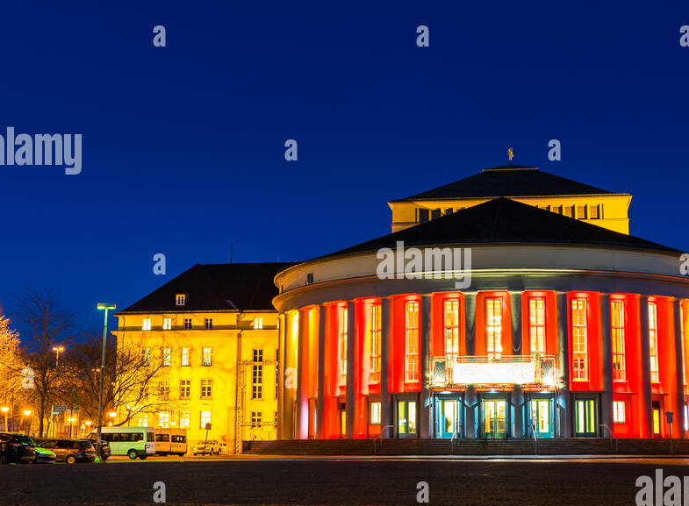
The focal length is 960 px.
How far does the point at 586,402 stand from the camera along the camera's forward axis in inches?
2474

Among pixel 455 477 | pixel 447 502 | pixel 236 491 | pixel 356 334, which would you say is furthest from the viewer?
pixel 356 334

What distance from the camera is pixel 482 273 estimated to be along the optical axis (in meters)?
64.3

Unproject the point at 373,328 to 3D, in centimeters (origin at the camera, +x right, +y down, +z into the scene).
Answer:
(210, 544, 6874)

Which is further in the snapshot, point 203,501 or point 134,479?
point 134,479

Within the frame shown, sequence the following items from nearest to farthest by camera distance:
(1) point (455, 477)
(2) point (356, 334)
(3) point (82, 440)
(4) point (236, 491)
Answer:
(4) point (236, 491), (1) point (455, 477), (3) point (82, 440), (2) point (356, 334)

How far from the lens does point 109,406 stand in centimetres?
7878

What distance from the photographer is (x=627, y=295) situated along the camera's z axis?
213ft

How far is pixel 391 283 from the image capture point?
66.7m

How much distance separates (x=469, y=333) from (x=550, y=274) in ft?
22.3

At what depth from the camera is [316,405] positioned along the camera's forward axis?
7084 cm

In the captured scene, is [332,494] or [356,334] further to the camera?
[356,334]

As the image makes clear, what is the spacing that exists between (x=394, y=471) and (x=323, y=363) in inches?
1590

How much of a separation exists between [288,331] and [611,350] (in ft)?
89.6

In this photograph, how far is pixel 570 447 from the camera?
177ft

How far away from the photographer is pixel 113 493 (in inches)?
780

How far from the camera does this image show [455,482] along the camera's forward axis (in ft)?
77.2

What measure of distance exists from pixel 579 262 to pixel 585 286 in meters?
1.67

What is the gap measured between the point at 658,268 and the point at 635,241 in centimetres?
249

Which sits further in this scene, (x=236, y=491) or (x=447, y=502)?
(x=236, y=491)

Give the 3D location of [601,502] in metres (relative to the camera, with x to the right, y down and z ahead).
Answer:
(4.47, 4.35, 16.16)

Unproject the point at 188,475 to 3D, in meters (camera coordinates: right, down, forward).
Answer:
(-4.63, 6.63, 28.61)

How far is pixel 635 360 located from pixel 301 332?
25311 mm
